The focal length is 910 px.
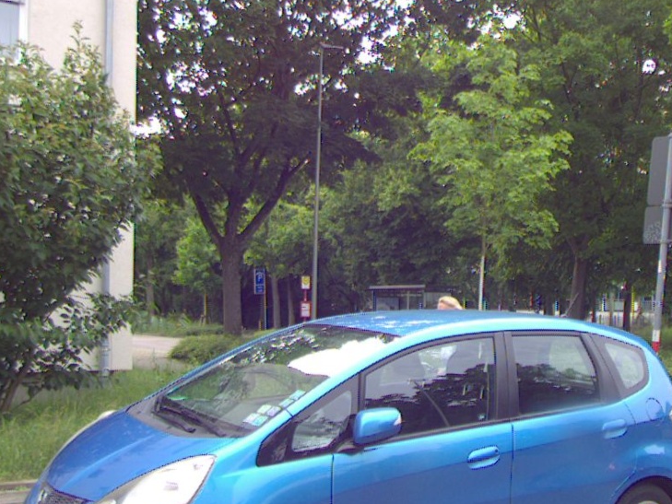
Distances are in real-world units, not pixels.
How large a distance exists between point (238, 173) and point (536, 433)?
2035 centimetres

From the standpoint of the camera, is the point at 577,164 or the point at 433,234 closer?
the point at 577,164

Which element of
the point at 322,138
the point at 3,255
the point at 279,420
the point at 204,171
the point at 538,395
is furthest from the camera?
the point at 322,138

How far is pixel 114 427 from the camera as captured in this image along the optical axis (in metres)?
4.42

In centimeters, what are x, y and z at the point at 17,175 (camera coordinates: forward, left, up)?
(895, 312, 71)

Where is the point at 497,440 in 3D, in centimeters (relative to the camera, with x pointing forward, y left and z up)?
(456, -82, -93)

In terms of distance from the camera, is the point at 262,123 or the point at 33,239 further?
the point at 262,123

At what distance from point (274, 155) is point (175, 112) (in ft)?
22.1

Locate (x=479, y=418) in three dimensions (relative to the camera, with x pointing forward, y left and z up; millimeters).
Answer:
(4677, -749, -834)

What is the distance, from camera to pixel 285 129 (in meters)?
24.4

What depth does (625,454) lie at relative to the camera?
5.01m

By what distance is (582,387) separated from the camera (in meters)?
5.46

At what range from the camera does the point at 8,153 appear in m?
8.07

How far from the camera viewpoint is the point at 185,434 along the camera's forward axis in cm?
408

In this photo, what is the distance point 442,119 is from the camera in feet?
52.3

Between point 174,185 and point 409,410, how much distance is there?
2168cm

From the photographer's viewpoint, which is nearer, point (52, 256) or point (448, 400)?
point (448, 400)

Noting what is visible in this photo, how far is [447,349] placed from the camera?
16.9 ft

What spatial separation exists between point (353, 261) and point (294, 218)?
5.06 meters

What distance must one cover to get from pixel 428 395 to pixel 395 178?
36.7 metres

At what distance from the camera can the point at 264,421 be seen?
13.1 ft

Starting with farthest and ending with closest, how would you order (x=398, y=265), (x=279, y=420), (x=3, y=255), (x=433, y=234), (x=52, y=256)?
(x=398, y=265) > (x=433, y=234) > (x=52, y=256) > (x=3, y=255) > (x=279, y=420)

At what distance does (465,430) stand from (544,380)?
134cm
